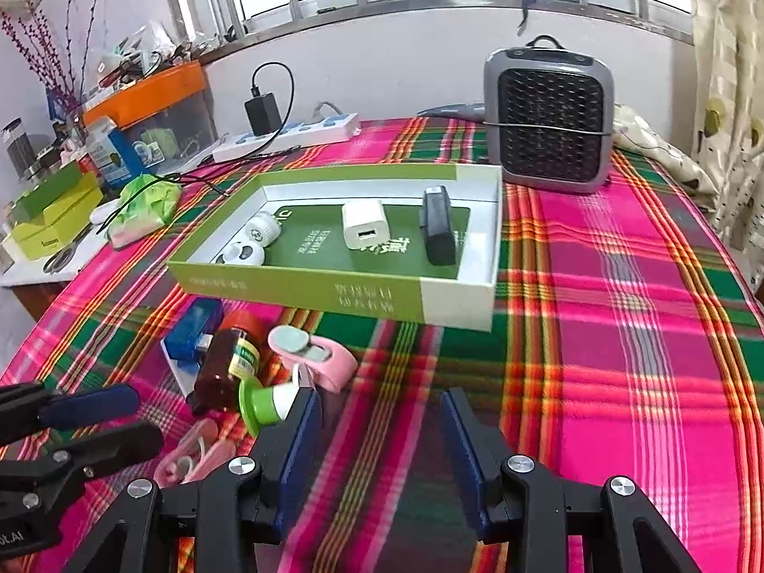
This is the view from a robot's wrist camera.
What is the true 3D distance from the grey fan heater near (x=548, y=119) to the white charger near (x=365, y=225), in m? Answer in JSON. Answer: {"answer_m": 0.180}
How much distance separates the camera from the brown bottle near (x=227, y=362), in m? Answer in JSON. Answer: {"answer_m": 0.164}
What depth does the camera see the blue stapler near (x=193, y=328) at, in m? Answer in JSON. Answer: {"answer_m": 0.201}
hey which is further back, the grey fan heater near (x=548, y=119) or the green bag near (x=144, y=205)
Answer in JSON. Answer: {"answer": "green bag"}
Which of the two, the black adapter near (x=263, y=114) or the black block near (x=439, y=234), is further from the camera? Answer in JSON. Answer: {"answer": "black adapter"}
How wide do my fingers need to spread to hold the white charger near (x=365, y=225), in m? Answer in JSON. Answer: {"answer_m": 0.032}
